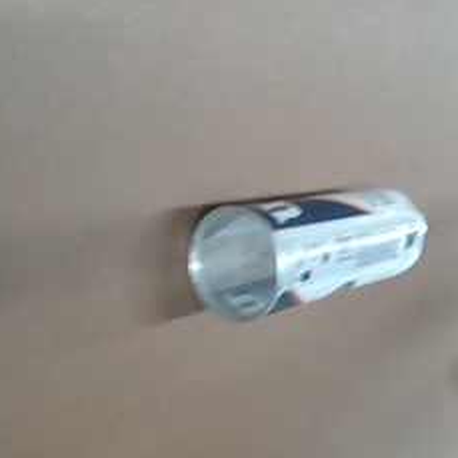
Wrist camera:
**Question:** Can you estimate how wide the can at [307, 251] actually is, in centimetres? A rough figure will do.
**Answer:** 7 cm.

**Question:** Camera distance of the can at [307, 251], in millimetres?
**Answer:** 509 mm.

